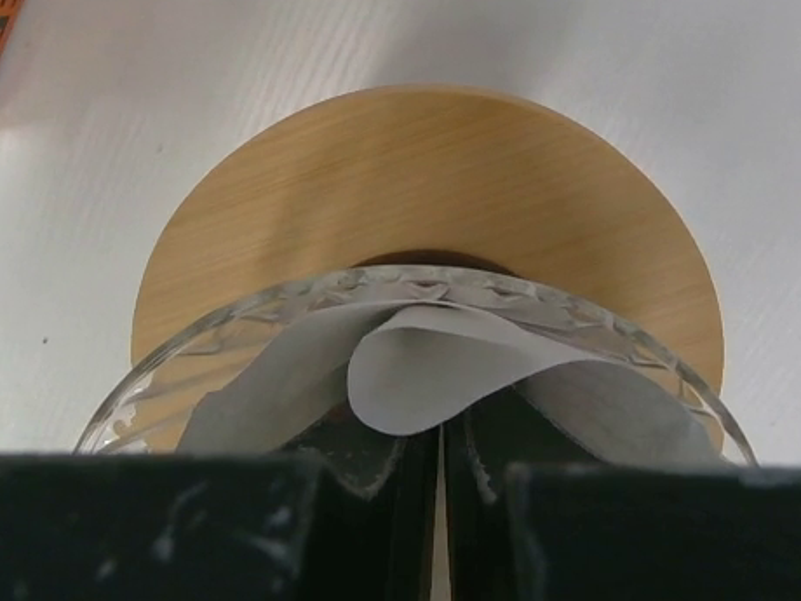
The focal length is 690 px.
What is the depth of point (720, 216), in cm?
28.0
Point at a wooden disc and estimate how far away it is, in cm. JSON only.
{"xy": [399, 168], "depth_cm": 12.4}
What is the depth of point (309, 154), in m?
0.12
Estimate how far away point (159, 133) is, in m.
0.27
